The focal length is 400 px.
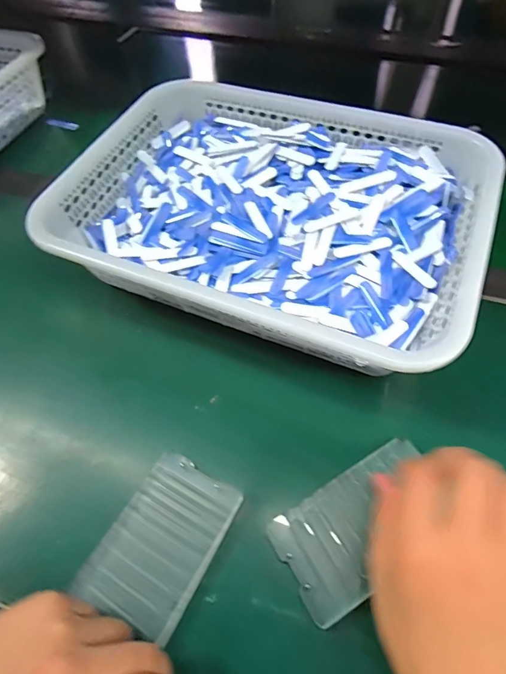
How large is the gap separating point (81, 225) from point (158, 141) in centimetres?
13.9

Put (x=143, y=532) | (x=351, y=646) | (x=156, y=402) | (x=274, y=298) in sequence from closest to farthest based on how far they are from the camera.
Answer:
(x=351, y=646) → (x=143, y=532) → (x=274, y=298) → (x=156, y=402)

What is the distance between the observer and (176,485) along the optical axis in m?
0.294

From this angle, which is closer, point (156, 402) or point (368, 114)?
point (368, 114)

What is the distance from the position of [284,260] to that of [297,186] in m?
0.085

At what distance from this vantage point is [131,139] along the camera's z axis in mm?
417

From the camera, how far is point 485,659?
6.87 inches

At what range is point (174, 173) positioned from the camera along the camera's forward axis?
1.367 ft

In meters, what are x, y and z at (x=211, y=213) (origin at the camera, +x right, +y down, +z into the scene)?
(-0.038, -0.115, 0.376)

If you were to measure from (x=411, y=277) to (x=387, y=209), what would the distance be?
7.2cm

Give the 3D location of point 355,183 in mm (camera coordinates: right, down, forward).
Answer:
(96, -145, 376)

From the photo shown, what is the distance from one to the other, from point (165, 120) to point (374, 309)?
31.8 cm

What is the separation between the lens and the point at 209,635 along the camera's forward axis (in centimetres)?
24.8

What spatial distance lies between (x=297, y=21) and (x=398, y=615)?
4.321 ft

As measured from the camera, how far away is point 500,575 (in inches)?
7.24

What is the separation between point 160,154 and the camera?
43.7 cm

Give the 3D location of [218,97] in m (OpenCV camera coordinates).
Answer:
(-0.038, -0.263, 0.443)

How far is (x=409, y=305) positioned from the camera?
32.1cm

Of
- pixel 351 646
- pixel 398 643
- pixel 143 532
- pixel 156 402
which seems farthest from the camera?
pixel 156 402

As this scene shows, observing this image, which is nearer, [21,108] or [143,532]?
[143,532]

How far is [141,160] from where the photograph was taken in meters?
0.428

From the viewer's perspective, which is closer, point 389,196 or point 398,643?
point 398,643

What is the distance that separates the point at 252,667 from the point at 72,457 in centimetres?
89.3
